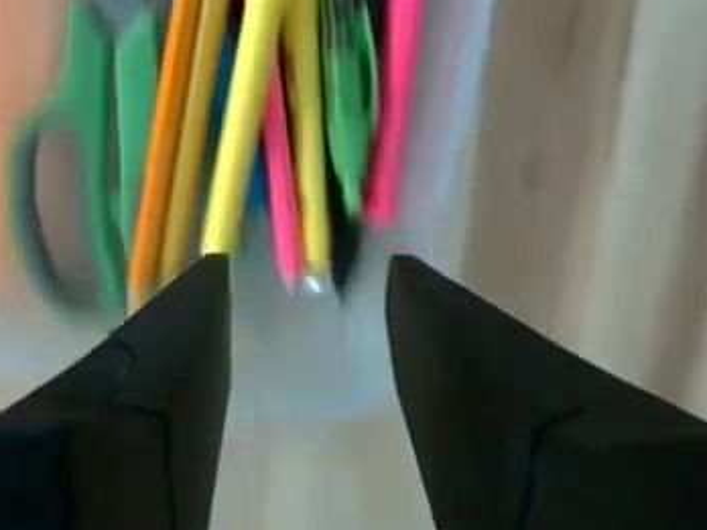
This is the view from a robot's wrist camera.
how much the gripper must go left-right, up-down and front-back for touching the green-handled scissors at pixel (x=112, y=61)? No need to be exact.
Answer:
5 cm left / 2 cm up / 9 cm forward
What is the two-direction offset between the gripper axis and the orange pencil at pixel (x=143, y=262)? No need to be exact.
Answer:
4 cm left / 3 cm down
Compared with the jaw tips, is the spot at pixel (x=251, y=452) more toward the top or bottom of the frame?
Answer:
bottom
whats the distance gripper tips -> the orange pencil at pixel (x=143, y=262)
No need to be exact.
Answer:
about 9 cm
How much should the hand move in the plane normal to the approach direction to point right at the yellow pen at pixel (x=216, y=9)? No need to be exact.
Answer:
2 cm left / 4 cm up
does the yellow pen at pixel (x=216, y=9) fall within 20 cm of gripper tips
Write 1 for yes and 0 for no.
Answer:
1
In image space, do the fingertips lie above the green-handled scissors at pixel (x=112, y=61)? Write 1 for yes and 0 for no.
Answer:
0
